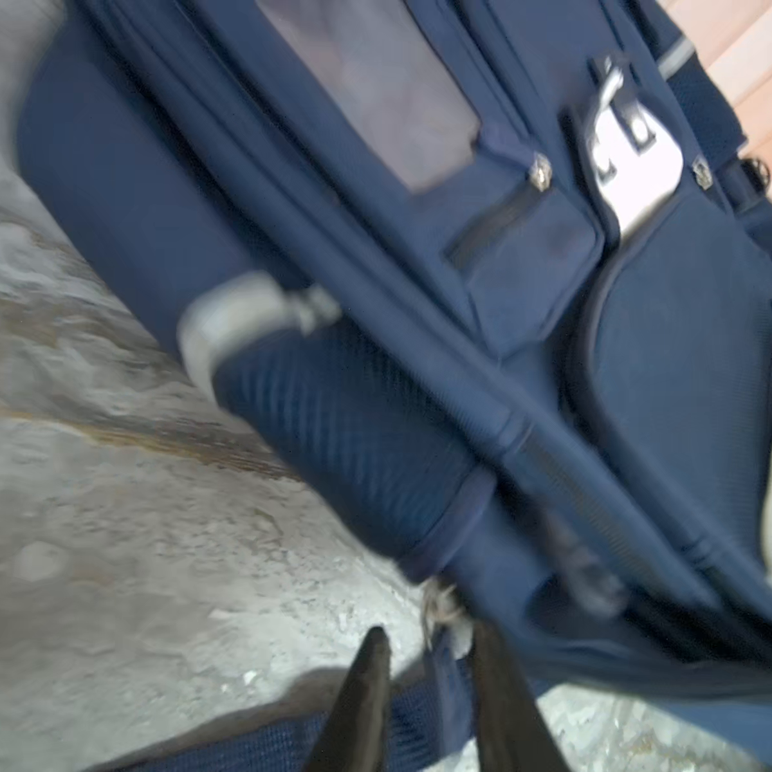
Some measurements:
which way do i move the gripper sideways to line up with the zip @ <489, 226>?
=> Right.
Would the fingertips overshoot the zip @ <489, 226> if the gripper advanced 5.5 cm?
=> No.
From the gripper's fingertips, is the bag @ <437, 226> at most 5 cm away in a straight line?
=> No.
